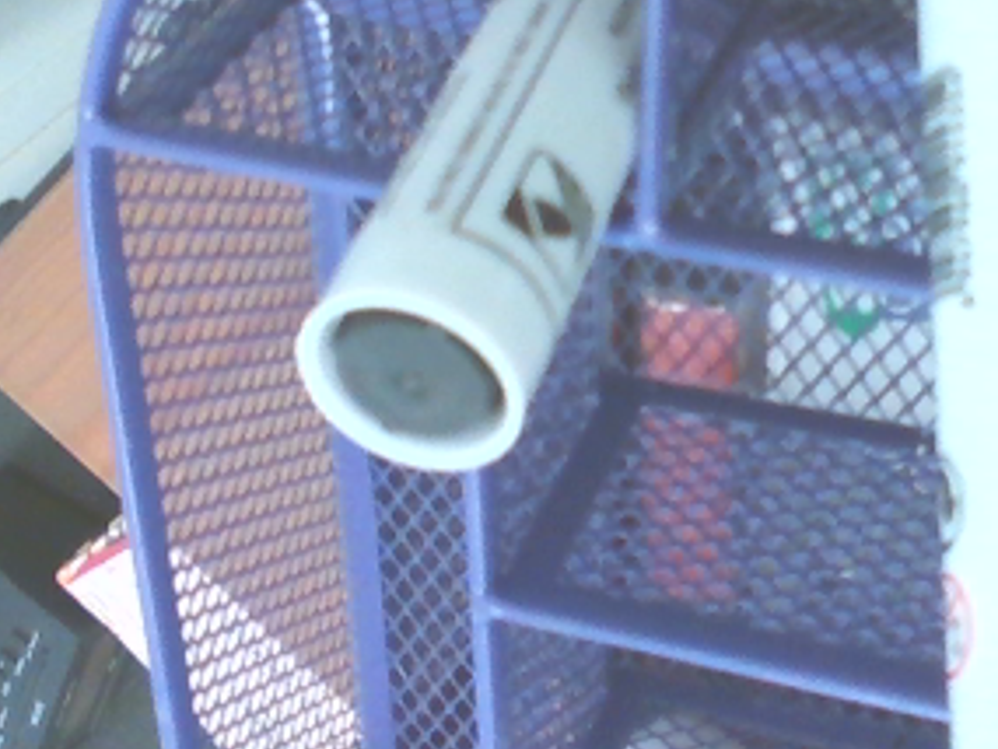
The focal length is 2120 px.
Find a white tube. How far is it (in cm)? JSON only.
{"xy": [506, 134], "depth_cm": 15.7}
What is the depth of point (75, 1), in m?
0.452
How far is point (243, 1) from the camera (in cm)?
20.0
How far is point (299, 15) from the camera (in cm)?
20.6
